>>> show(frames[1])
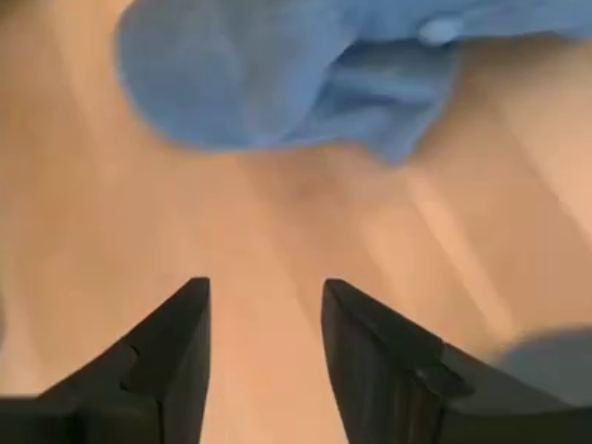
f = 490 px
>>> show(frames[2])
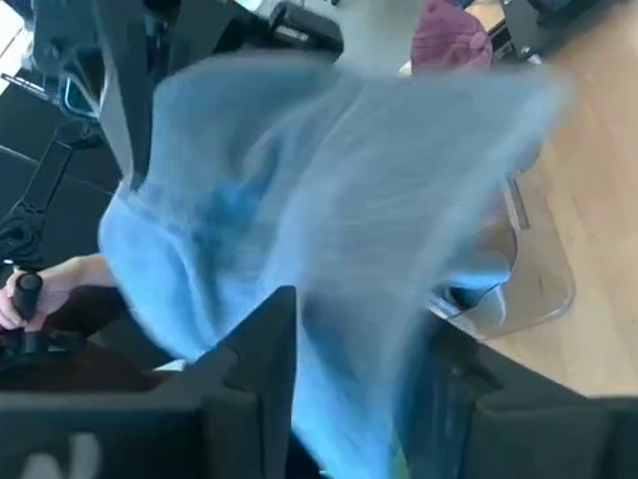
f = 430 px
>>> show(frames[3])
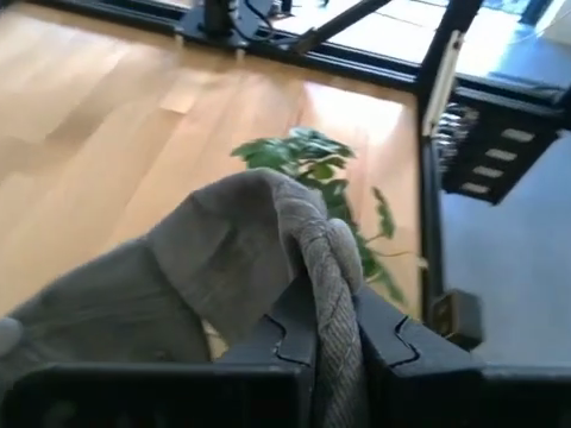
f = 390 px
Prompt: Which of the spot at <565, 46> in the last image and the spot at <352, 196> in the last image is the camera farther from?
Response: the spot at <565, 46> in the last image

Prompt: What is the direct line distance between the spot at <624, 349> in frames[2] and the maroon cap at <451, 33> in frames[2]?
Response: approx. 32.6 centimeters

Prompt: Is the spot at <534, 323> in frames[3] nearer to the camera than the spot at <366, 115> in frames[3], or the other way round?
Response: the spot at <366, 115> in frames[3]

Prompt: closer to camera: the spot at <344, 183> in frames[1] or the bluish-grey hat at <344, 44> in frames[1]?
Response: the bluish-grey hat at <344, 44> in frames[1]

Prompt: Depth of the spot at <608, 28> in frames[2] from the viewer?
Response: approx. 45.5 centimeters

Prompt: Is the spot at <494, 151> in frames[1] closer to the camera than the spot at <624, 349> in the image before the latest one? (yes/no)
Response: yes

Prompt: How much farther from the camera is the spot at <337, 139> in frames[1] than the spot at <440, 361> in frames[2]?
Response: 21.7 centimeters

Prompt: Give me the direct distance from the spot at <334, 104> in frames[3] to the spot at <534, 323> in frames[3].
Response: approx. 123.8 centimeters

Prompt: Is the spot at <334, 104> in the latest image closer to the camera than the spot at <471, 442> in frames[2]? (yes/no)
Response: no

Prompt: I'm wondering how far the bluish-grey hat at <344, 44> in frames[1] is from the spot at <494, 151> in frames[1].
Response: approx. 10.7 centimeters

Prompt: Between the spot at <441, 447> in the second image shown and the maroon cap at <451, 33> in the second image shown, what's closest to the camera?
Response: the spot at <441, 447> in the second image shown

